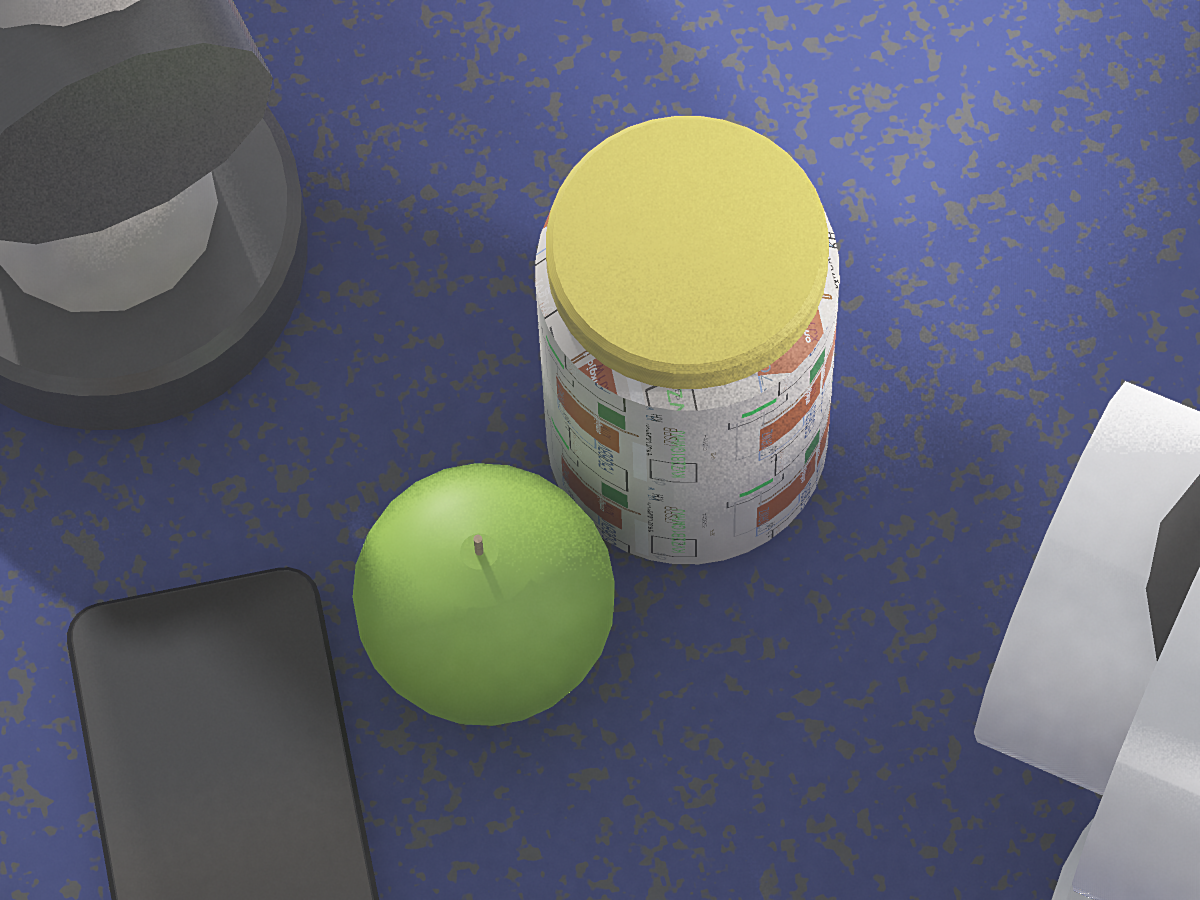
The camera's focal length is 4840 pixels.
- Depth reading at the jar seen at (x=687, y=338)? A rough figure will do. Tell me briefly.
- Somewhere near 4 ft.
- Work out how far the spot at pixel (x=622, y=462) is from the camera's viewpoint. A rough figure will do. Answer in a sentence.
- I'd estimate 5 ft.
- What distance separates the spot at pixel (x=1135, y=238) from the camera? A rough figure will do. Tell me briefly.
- Estimated at 5 ft.
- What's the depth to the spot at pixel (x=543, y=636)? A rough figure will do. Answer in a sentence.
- It's 5 ft away.
